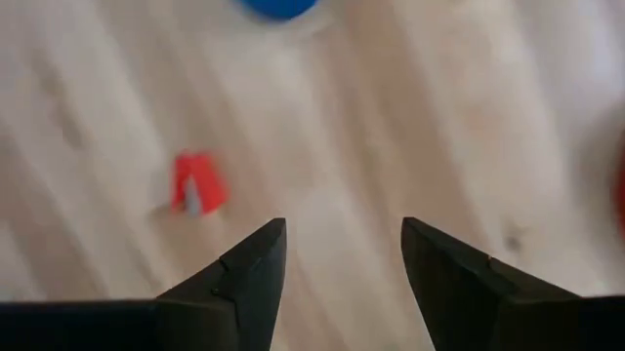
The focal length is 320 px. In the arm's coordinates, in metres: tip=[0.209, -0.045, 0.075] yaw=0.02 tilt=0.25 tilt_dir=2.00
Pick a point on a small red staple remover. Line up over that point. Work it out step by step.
Small red staple remover: at (195, 185)
Spot straight below the gripper: (350, 184)
Offset right in the picture ≈ -0.097 m
Offset up in the picture ≈ 0.001 m
Picture right, in the arm's axes = (cos(yaw), sin(yaw)) = (cos(0.02), sin(0.02)) = (1.000, 0.020)
Picture up, in the arm's axes = (-sin(yaw), cos(yaw)) = (-0.020, 1.000)
Move = offset right × picture right + offset up × picture up = -0.097 × (1.000, 0.020) + 0.001 × (-0.020, 1.000) = (-0.097, -0.001) m
Goal = tip + move = (0.209, -0.045) + (-0.097, -0.001) = (0.112, -0.046) m
Length of the move = √((-0.097)² + (-0.001)²) = 0.097 m
Lined up before moving (within 0.02 m)? 0.097 ≥ 0.02, so no
